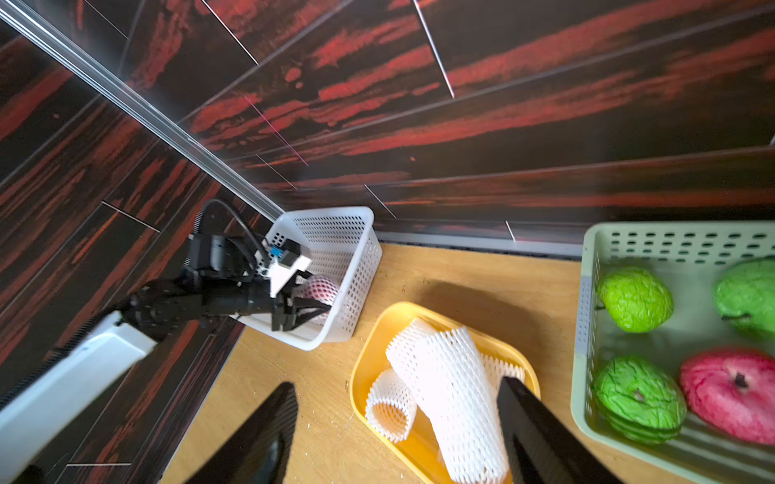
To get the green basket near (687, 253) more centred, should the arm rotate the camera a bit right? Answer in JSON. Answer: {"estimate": "yes"}
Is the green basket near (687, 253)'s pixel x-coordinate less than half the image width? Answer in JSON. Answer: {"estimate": "no"}
